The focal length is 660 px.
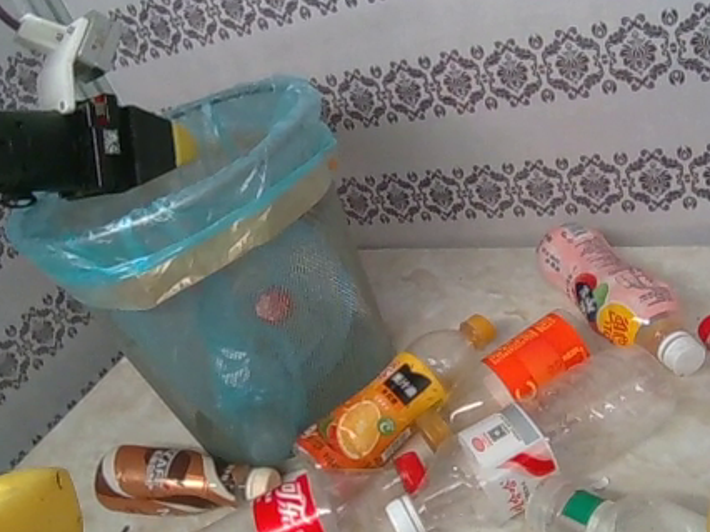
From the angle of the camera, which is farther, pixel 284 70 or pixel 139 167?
pixel 284 70

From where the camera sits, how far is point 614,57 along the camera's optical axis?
585 millimetres

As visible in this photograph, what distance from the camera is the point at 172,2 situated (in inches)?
30.50

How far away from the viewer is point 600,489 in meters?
0.469

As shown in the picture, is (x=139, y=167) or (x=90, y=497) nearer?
(x=139, y=167)

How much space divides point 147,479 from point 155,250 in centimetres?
24.4

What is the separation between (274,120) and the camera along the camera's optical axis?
60.2 centimetres

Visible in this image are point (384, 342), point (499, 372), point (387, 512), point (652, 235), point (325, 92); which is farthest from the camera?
point (325, 92)

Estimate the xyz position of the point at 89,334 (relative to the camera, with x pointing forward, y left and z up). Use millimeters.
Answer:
(919, 363, -93)

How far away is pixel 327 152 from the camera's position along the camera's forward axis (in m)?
0.515

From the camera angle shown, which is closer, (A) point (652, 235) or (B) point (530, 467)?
(B) point (530, 467)

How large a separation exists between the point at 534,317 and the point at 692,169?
21.0cm

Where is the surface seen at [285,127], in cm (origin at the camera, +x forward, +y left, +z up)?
(47.1, 4.9, 9.9)

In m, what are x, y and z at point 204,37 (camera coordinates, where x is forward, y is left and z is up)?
(0.787, 0.180, 0.273)

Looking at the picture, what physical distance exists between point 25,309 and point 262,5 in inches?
18.89

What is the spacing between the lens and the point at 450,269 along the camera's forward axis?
0.767 m

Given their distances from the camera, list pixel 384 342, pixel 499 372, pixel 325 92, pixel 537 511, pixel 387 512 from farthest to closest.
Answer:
1. pixel 325 92
2. pixel 384 342
3. pixel 499 372
4. pixel 387 512
5. pixel 537 511

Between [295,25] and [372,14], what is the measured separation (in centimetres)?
9.7

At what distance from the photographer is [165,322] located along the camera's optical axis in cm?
47.8

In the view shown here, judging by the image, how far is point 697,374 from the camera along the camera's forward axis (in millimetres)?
516

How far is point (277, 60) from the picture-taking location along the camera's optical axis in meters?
0.759

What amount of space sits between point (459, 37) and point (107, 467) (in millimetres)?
521

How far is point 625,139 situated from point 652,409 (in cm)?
27.4
